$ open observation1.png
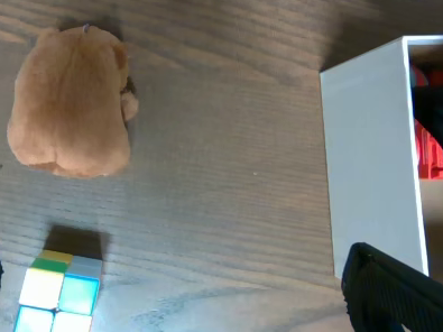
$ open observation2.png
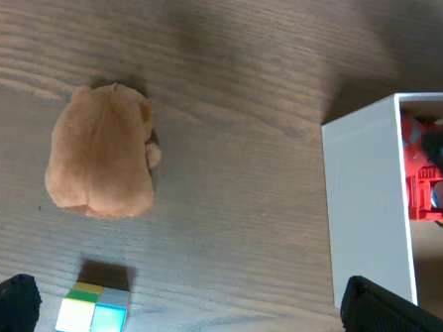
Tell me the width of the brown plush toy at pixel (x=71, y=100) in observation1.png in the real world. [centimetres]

9.4 centimeters.

